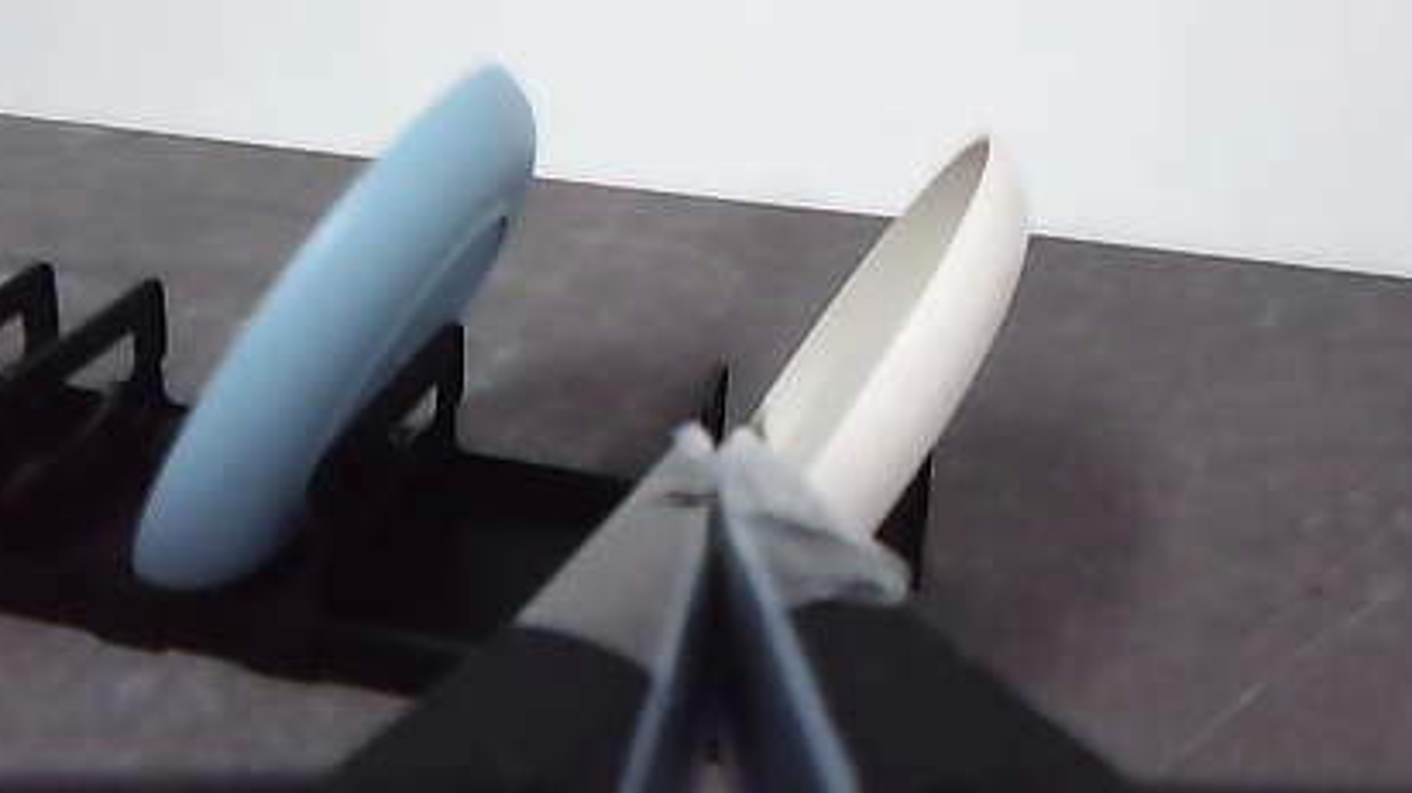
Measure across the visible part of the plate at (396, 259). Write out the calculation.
Real size: about 18.5 cm
Opposite edges: (151, 581), (524, 92)
Size in the image = sqrt((524 - 151)^2 + (581 - 92)^2) = 615 px
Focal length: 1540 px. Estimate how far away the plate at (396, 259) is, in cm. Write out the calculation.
Depth = focal length * real size / size in the image = 1540 * 18.5 / 615 = 46.3 cm
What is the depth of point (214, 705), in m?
0.49
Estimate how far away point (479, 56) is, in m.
0.87
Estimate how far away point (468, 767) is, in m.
0.08
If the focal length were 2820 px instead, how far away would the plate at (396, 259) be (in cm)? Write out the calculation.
Depth = focal length * real size / size in the image = 2820 * 18.5 / 615 = 84.8 cm
